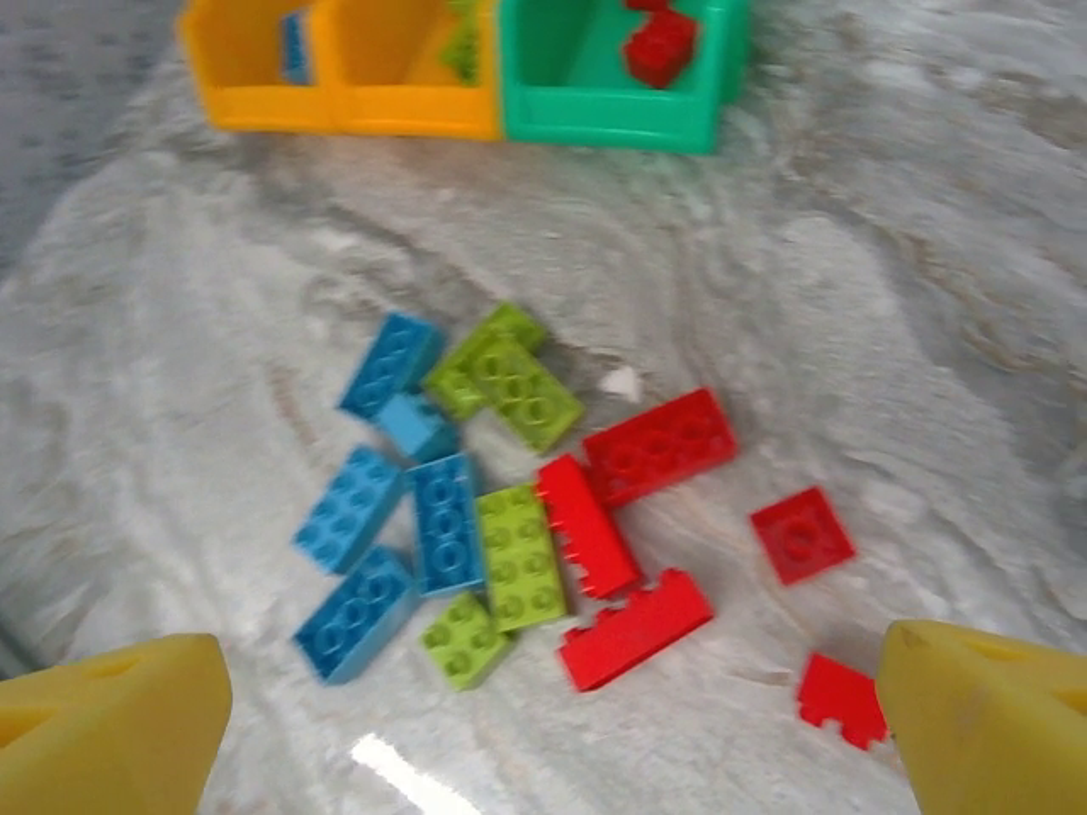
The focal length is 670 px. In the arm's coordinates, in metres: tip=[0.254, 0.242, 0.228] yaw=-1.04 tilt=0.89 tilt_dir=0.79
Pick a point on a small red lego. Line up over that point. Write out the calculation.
Small red lego: at (805, 542)
Spot straight below the gripper: (709, 678)
Offset right in the image ≈ 0.046 m
Offset up in the image ≈ 0.049 m
Image right, in the arm's axes = (cos(yaw), sin(yaw)) = (cos(-1.04), sin(-1.04)) = (0.506, -0.862)
Image up, in the arm's axes = (-sin(yaw), cos(yaw)) = (0.862, 0.506)
Move = offset right × image right + offset up × image up = 0.046 × (0.506, -0.862) + 0.049 × (0.862, 0.506) = (0.066, -0.015) m
New position = tip + move = (0.254, 0.242) + (0.066, -0.015) = (0.320, 0.227) m
Length of the move = √(0.066² + (-0.015)²) = 0.068 m
Lined up before the move (within 0.02 m)? 0.068 ≥ 0.02, so no
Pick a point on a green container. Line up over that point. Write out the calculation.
Green container: at (571, 92)
Spot straight below the gripper: (709, 678)
Offset right in the image ≈ -0.032 m
Offset up in the image ≈ 0.290 m
Image right, in the arm's axes = (cos(yaw), sin(yaw)) = (cos(-1.04), sin(-1.04)) = (0.506, -0.862)
Image up, in the arm's axes = (-sin(yaw), cos(yaw)) = (0.862, 0.506)
Move = offset right × image right + offset up × image up = -0.032 × (0.506, -0.862) + 0.290 × (0.862, 0.506) = (0.234, 0.174) m
New position = tip + move = (0.254, 0.242) + (0.234, 0.174) = (0.488, 0.416) m
Length of the move = √(0.234² + 0.174²) = 0.292 m
Lined up before the move (within 0.02 m)? 0.292 ≥ 0.02, so no
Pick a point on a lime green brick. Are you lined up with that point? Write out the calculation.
Lime green brick: at (462, 640)
Spot straight below the gripper: (709, 678)
Offset right in the image ≈ -0.105 m
Offset up in the image ≈ 0.019 m
Image right, in the arm's axes = (cos(yaw), sin(yaw)) = (cos(-1.04), sin(-1.04)) = (0.506, -0.862)
Image up, in the arm's axes = (-sin(yaw), cos(yaw)) = (0.862, 0.506)
Move = offset right × image right + offset up × image up = -0.105 × (0.506, -0.862) + 0.019 × (0.862, 0.506) = (-0.037, 0.100) m
New position = tip + move = (0.254, 0.242) + (-0.037, 0.100) = (0.217, 0.342) m
Length of the move = √((-0.037)² + 0.100²) = 0.107 m
Lined up (within 0.02 m)? 0.107 ≥ 0.02, so no
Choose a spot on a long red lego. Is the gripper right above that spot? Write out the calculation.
Long red lego: at (658, 615)
Spot straight below the gripper: (709, 678)
Offset right in the image ≈ -0.014 m
Offset up in the image ≈ 0.023 m
Image right, in the arm's axes = (cos(yaw), sin(yaw)) = (cos(-1.04), sin(-1.04)) = (0.506, -0.862)
Image up, in the arm's axes = (-sin(yaw), cos(yaw)) = (0.862, 0.506)
Move = offset right × image right + offset up × image up = -0.014 × (0.506, -0.862) + 0.023 × (0.862, 0.506) = (0.013, 0.024) m
New position = tip + move = (0.254, 0.242) + (0.013, 0.024) = (0.267, 0.266) m
Length of the move = √(0.013² + 0.024²) = 0.027 m
Lined up (within 0.02 m)? 0.027 ≥ 0.02, so no
